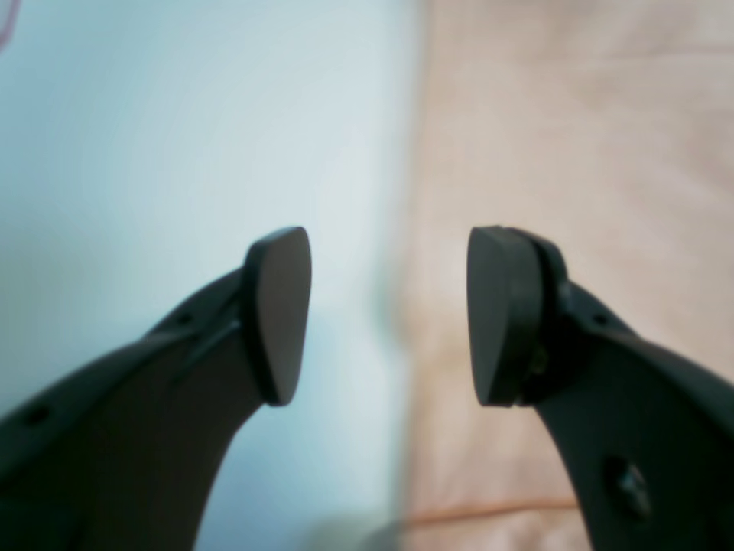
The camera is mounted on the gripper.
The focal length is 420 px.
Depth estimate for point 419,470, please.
18.2 cm
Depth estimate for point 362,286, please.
20.2 cm
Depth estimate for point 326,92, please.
22.4 cm
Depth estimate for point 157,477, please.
6.7 cm
